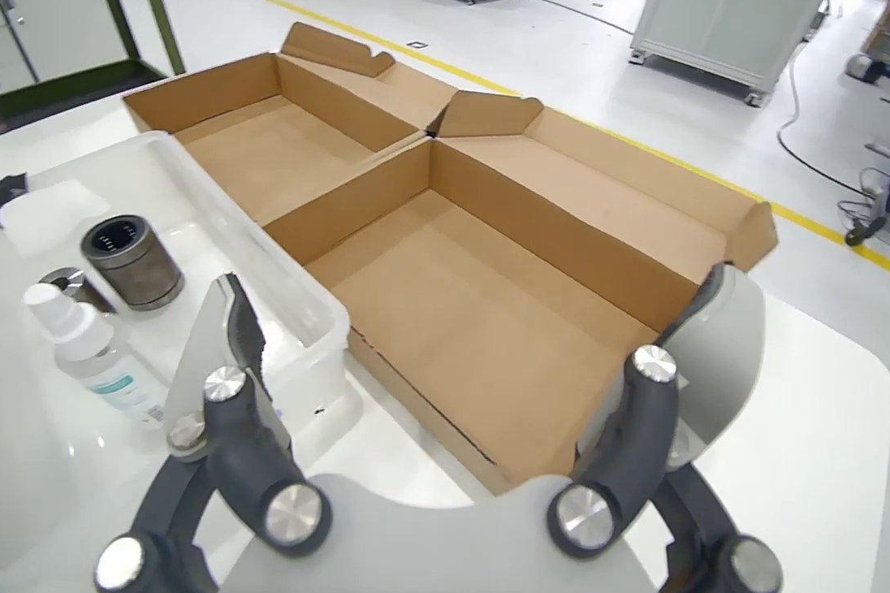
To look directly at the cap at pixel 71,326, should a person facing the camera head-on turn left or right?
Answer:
right
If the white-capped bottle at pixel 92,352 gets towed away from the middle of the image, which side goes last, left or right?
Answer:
right
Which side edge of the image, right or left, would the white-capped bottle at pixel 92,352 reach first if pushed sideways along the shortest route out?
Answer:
left
